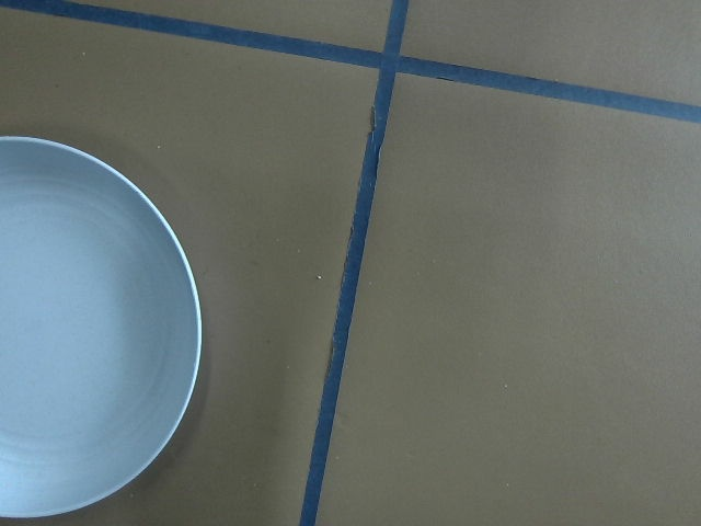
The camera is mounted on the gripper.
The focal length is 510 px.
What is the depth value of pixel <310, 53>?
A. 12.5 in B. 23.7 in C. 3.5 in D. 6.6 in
A

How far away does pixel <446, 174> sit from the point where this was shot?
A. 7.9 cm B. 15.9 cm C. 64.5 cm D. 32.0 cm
D

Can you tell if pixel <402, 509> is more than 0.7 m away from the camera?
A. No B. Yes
A

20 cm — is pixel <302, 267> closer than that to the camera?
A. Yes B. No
B

